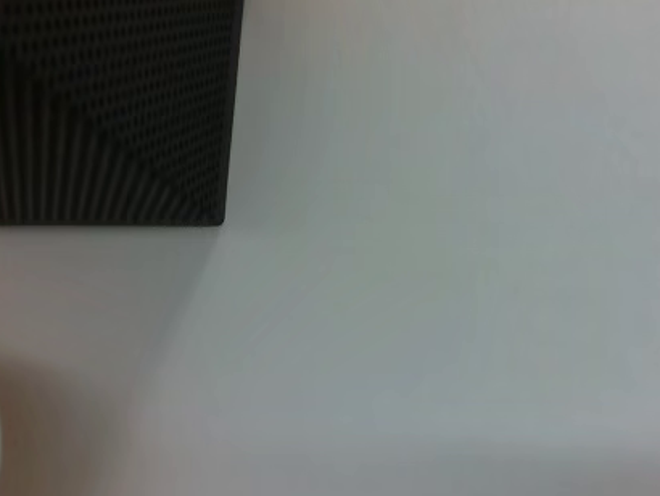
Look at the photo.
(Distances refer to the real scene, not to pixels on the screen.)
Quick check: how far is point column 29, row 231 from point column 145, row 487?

~73 millimetres.

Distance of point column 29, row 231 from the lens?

~252 millimetres.

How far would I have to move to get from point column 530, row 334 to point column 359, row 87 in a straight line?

~73 millimetres.

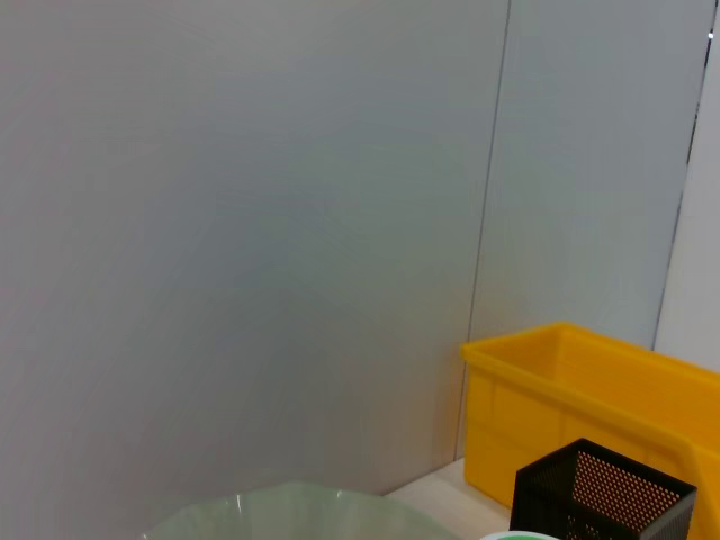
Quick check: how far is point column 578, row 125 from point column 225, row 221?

~381 millimetres.

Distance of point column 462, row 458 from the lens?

~617 millimetres.

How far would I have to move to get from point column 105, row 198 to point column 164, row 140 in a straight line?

~43 millimetres.

